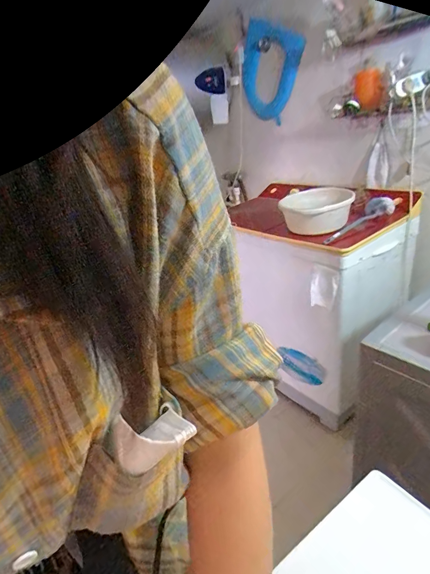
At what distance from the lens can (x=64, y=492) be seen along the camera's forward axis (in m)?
0.184

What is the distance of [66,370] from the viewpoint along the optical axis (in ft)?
0.556

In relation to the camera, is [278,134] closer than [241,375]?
No

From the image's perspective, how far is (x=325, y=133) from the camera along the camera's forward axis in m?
1.293

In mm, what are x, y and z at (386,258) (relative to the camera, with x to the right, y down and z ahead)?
(601, -101, 1192)

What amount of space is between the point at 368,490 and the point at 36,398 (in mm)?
482

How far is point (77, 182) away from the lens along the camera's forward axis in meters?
0.191

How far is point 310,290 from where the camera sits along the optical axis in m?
1.192

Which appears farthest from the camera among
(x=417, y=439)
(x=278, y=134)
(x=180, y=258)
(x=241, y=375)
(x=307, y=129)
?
(x=278, y=134)

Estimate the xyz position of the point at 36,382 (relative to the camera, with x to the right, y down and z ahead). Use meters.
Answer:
(-0.090, 0.048, 0.172)

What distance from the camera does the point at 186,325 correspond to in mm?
229

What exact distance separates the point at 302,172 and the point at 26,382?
4.856 feet

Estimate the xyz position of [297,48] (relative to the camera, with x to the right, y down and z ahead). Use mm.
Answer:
(317, -911, 1301)

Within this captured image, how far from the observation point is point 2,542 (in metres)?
0.180

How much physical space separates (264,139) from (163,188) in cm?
169.0

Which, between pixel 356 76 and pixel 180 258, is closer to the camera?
pixel 180 258

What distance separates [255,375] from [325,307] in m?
0.983

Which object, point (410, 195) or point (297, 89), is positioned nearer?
point (410, 195)

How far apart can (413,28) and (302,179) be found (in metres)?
0.619

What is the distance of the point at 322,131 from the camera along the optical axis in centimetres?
130.4

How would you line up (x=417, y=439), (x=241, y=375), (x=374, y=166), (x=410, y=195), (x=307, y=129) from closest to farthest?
(x=241, y=375) < (x=417, y=439) < (x=410, y=195) < (x=374, y=166) < (x=307, y=129)

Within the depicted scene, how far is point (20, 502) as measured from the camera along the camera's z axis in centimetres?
18.2

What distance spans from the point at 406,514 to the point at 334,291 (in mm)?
742
